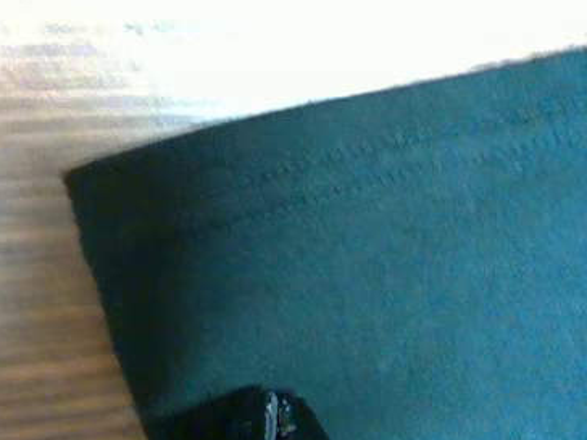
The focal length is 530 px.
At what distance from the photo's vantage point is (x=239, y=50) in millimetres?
99

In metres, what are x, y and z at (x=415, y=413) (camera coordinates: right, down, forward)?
(0.024, 0.038, 0.103)

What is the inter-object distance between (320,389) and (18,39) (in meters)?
0.08

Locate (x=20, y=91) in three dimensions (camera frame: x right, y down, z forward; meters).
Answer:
(-0.048, -0.022, 0.090)

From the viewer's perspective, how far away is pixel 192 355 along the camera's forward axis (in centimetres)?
9.5

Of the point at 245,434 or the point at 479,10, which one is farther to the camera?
the point at 479,10

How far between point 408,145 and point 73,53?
65mm

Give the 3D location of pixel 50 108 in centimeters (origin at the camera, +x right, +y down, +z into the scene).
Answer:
(-4.3, -1.9, 9.1)

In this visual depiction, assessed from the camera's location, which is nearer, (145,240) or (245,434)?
(245,434)

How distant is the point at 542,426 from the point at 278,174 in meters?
0.08

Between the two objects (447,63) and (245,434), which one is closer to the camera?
(245,434)

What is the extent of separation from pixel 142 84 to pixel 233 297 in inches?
1.66

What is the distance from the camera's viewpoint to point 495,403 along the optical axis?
10.8 centimetres

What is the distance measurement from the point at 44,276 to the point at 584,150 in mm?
112

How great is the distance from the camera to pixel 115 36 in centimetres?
9.4

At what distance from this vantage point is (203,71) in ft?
0.32

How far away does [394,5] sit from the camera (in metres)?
0.11

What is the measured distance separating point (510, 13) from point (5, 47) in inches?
3.91

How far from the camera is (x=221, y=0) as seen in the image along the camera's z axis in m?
0.10

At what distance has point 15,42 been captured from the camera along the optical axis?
0.295 feet

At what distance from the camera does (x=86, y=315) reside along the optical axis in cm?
9.1
